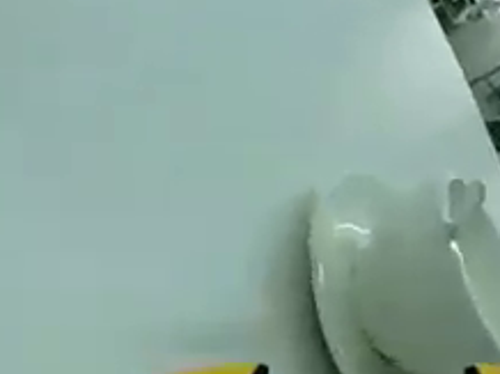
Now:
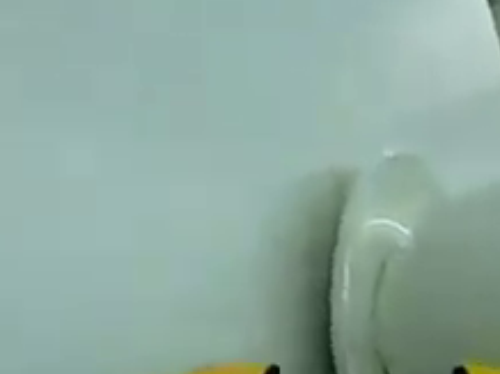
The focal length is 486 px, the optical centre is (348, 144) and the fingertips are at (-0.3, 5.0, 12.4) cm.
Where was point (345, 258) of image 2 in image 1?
[319, 263]
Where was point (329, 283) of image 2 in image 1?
[312, 285]
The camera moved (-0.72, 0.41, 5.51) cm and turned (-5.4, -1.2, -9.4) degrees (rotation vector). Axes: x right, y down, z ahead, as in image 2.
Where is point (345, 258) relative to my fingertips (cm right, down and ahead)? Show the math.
Match in image 1: (319, 263)
Lens distortion: too large to triangulate
Depth ≈ 15.8 cm
Right of the camera = (x − centre x) × depth ÷ focal length = (345 − 348) × 15.8 ÷ 486 = -0.1 cm
Down from the camera = (y − centre y) × depth ÷ focal length = (258 − 144) × 15.8 ÷ 486 = 3.7 cm
Offset = (right, down, depth) − fingertips = (-0.1, 3.7, 15.8) − (-0.3, 5.0, 12.4) = (0.2, -1.3, 3.4) cm
Between the fingers? no
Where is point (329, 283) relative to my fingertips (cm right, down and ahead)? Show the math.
Match in image 1: (312, 285)
Lens distortion: too large to triangulate
Depth ≈ 16.8 cm
Right of the camera ≈ -0.7 cm
Down from the camera ≈ 5.0 cm
Offset = (right, down, depth) − fingertips = (-0.7, 5.0, 16.8) − (-0.3, 5.0, 12.4) = (-0.4, 0.0, 4.4) cm
Between the fingers? no
